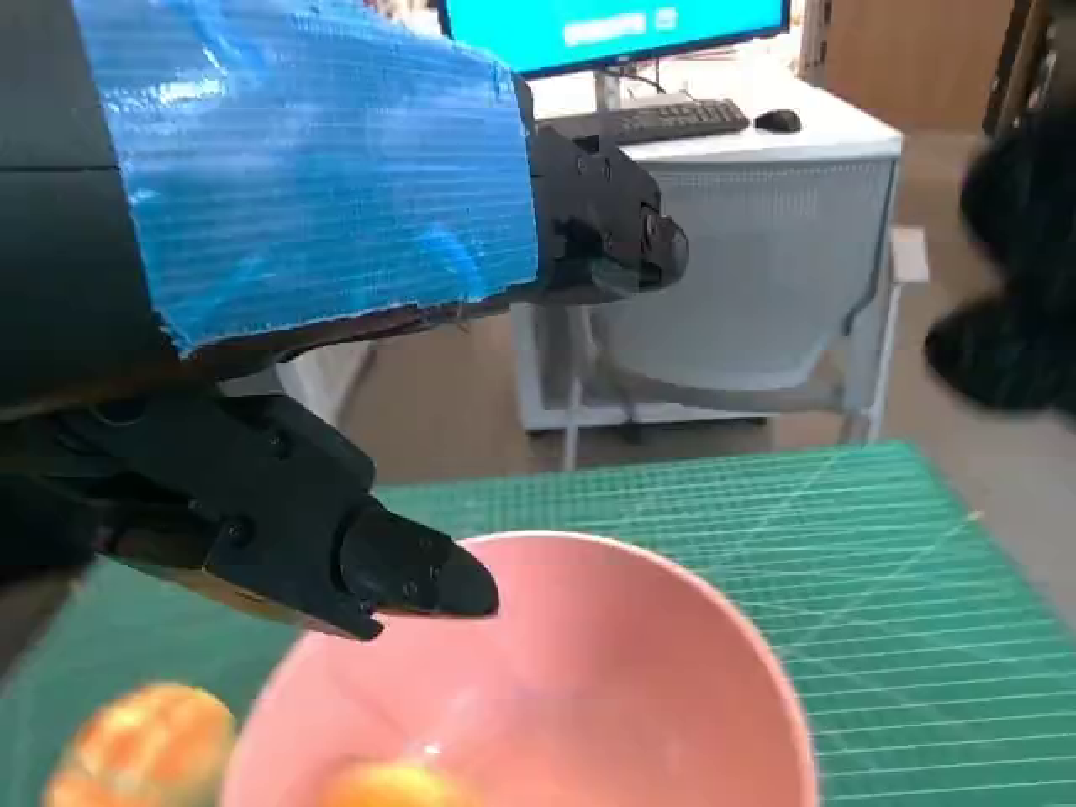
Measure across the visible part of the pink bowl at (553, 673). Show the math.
Actual span ≈ 19.1 cm
Edges: (276, 669), (784, 669)
Span in pixels = 784 − 276 = 508 px
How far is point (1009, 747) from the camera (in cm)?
29.7
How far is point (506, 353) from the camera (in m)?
2.075
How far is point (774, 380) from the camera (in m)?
1.062
